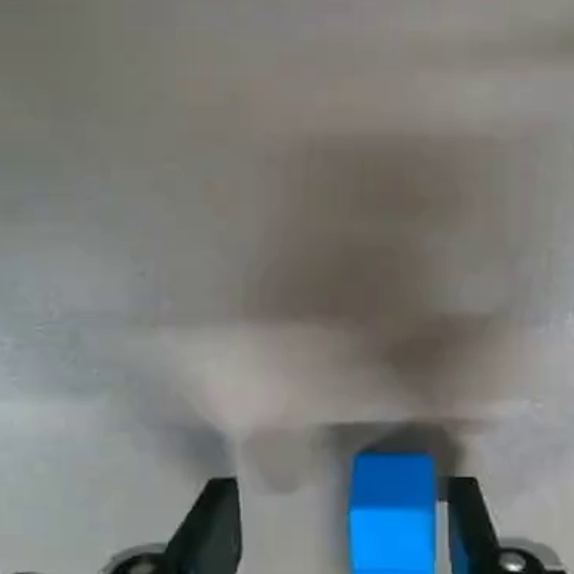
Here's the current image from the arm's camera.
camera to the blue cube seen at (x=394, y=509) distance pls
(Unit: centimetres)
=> 13.0 cm
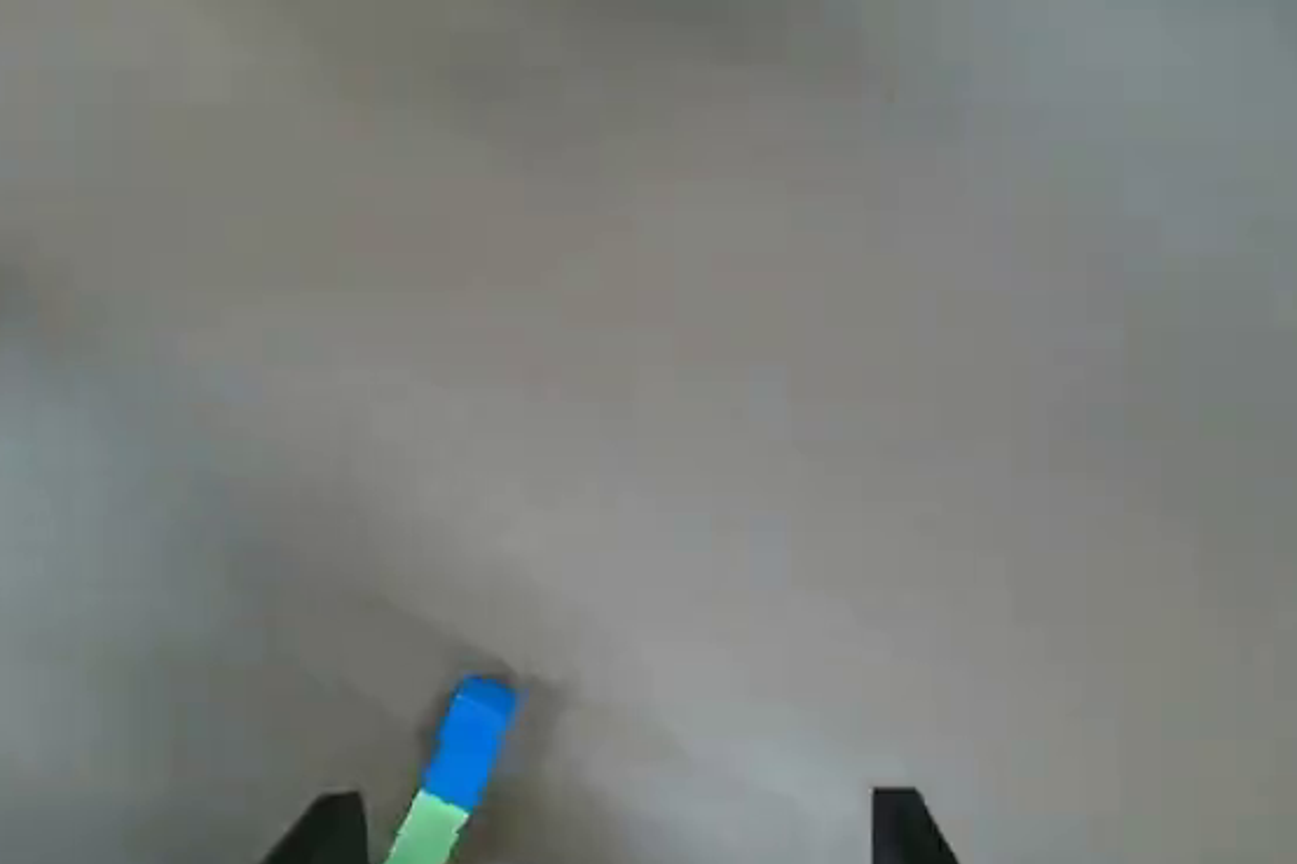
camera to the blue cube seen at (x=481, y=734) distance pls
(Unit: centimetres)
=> 30.5 cm
